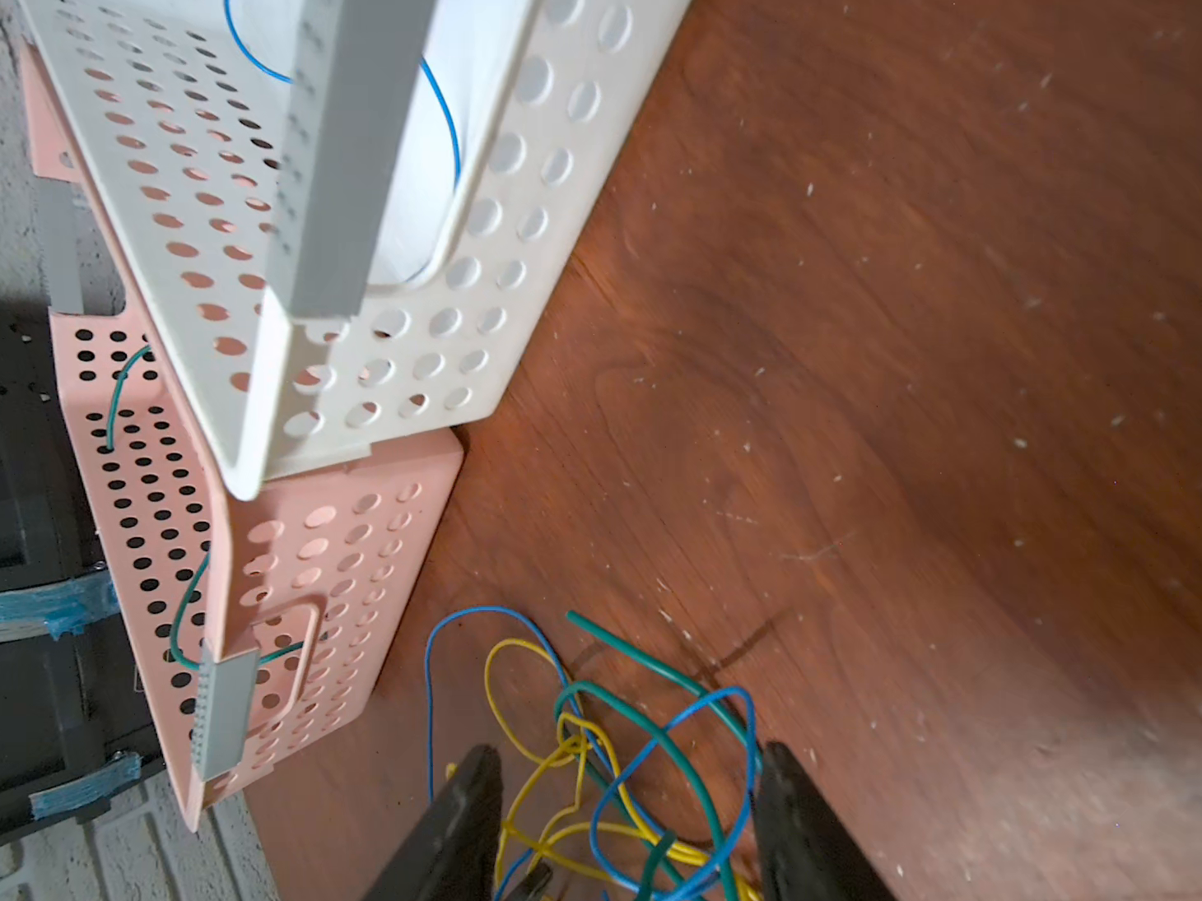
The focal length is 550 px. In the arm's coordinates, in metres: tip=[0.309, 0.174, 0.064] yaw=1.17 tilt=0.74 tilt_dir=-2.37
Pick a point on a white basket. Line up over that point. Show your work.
White basket: at (156, 83)
Where the gripper would land: (779, 646)
Gap right in the picture ≈ -0.253 m
Gap up in the picture ≈ 0.163 m
Picture right, in the arm's axes = (cos(yaw), sin(yaw)) = (cos(1.17), sin(1.17)) = (0.390, 0.921)
Picture up, in the arm's axes = (-sin(yaw), cos(yaw)) = (-0.921, 0.390)
Move = gap right · picture right + gap up · picture up = -0.253 · (0.390, 0.921) + 0.163 · (-0.921, 0.390) = (-0.249, -0.169) m
Goal = tip + move = (0.309, 0.174) + (-0.249, -0.169) = (0.060, 0.005) m
Distance to move = √((-0.249)² + (-0.169)²) = 0.301 m
Already lined up (within 0.02 m)? 0.301 ≥ 0.02, so no
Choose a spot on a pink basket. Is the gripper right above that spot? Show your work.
Pink basket: at (315, 552)
Where the gripper would land: (779, 646)
Gap right in the picture ≈ -0.132 m
Gap up in the picture ≈ 0.006 m
Picture right, in the arm's axes = (cos(yaw), sin(yaw)) = (cos(1.17), sin(1.17)) = (0.390, 0.921)
Picture up, in the arm's axes = (-sin(yaw), cos(yaw)) = (-0.921, 0.390)
Move = gap right · picture right + gap up · picture up = -0.132 · (0.390, 0.921) + 0.006 · (-0.921, 0.390) = (-0.057, -0.119) m
Goal = tip + move = (0.309, 0.174) + (-0.057, -0.119) = (0.252, 0.055) m
Distance to move = √((-0.057)² + (-0.119)²) = 0.132 m
Lined up (within 0.02 m)? 0.132 ≥ 0.02, so no
